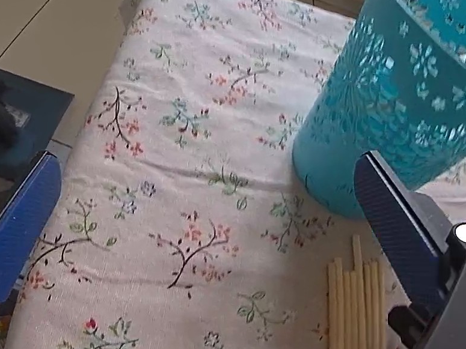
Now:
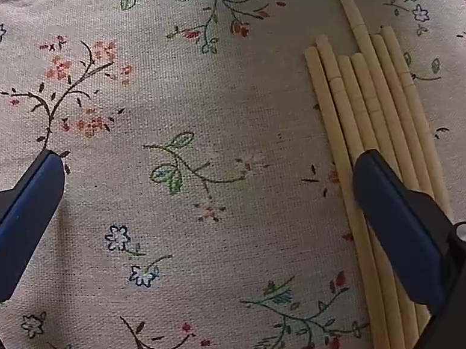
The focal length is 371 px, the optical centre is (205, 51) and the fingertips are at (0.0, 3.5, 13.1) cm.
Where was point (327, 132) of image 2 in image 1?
[329, 308]
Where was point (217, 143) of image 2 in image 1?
[275, 301]
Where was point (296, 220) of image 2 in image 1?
[304, 348]
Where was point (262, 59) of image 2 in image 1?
[306, 262]
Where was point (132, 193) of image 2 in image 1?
[225, 317]
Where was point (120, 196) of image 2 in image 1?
[218, 317]
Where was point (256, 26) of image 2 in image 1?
[308, 242]
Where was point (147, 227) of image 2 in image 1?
[229, 337]
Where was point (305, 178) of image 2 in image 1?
[313, 328]
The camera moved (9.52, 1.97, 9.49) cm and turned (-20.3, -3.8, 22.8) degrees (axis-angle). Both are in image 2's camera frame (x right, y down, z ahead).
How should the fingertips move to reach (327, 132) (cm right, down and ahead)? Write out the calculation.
Same point in image 1: (329, 308)
Lens distortion: too large to triangulate
Estimated depth ≈ 12.6 cm
Right of the camera ≈ 4.4 cm
Down from the camera ≈ 2.9 cm
From the fingertips = (right, down, depth) - fingertips = (4.4, 2.9, 12.6) - (0.0, 3.5, 13.1) = (4.4, -0.6, -0.5) cm
Is that point where the fingertips would close? maybe
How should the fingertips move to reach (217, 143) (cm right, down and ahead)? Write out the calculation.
Same point in image 1: (275, 301)
Lens distortion: too large to triangulate
Estimated depth ≈ 12.6 cm
Right of the camera = (x - centre x) * depth / focal length = (217 - 205) * 12.6 / 371 = 0.4 cm
Down from the camera = (y - centre y) * depth / focal length = (143 - 51) * 12.6 / 371 = 3.1 cm
From the fingertips = (right, down, depth) - fingertips = (0.4, 3.1, 12.6) - (0.0, 3.5, 13.1) = (0.4, -0.4, -0.5) cm
Is that point where the fingertips would close? yes
